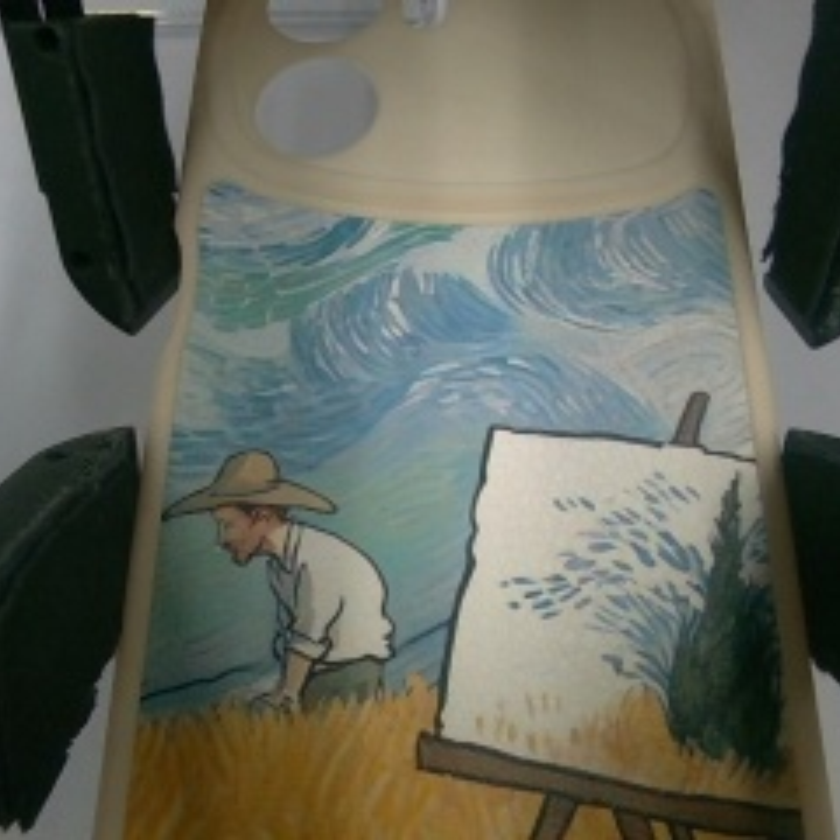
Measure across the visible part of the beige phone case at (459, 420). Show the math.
Actual size ≈ 7.1 cm
Endpoints: (155, 420), (771, 420)
Size in the image = 771 − 155 = 616 px
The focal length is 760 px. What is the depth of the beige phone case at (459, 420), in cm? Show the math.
Depth = focal length × actual size / size in the image = 760 × 7.1 / 616 = 8.8 cm
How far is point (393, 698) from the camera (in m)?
0.08
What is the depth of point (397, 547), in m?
0.08
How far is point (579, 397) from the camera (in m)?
0.09
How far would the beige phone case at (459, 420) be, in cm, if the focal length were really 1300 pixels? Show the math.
Depth = focal length × actual size / size in the image = 1300 × 7.1 / 616 = 15.0 cm
